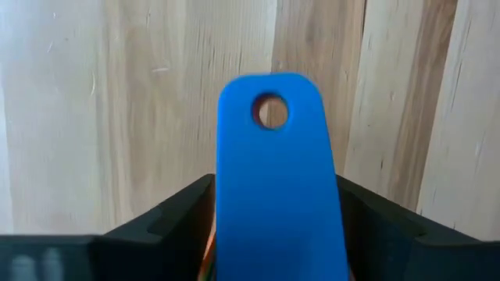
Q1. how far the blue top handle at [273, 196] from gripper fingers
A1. Around 38 mm, I'd say.

